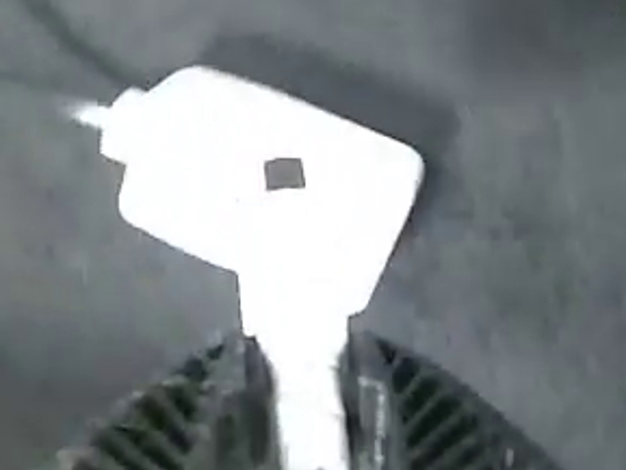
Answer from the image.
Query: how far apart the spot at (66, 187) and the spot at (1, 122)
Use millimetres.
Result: 19 millimetres.
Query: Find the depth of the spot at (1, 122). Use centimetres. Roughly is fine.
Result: 21 centimetres.
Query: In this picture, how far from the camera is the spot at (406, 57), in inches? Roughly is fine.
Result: 7 inches.
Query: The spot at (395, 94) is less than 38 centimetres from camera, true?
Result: Yes.
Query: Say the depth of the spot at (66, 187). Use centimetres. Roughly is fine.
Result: 21 centimetres.
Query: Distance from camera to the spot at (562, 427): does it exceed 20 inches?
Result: No.
